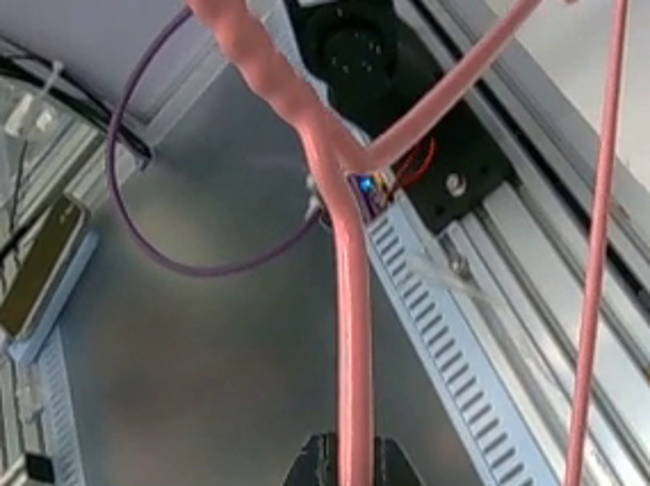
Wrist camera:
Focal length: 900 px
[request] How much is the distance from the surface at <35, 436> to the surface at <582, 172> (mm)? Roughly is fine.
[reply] The real-world distance between the surface at <35, 436> and the surface at <582, 172> is approximately 574 millimeters.
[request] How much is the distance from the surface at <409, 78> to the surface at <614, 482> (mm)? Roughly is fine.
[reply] The real-world distance between the surface at <409, 78> and the surface at <614, 482> is approximately 296 millimeters.
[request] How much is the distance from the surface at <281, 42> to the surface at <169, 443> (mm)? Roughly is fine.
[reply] The real-world distance between the surface at <281, 42> and the surface at <169, 443> is approximately 359 millimeters.
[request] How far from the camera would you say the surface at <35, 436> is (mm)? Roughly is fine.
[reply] Relative to the camera, the surface at <35, 436> sits at a depth of 844 millimeters.
